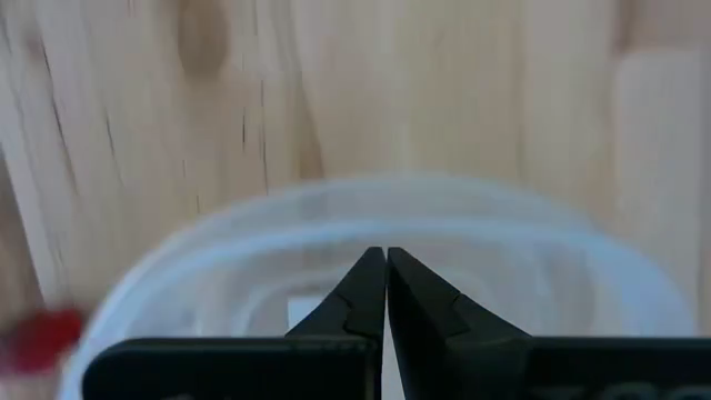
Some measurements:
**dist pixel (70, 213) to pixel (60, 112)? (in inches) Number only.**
1.3

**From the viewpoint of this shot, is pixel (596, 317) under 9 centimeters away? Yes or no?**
No.

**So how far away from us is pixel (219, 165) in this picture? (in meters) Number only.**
0.128

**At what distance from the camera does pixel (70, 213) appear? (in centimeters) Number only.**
12.1

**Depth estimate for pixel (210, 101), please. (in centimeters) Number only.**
12.4

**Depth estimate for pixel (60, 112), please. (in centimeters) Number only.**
11.7

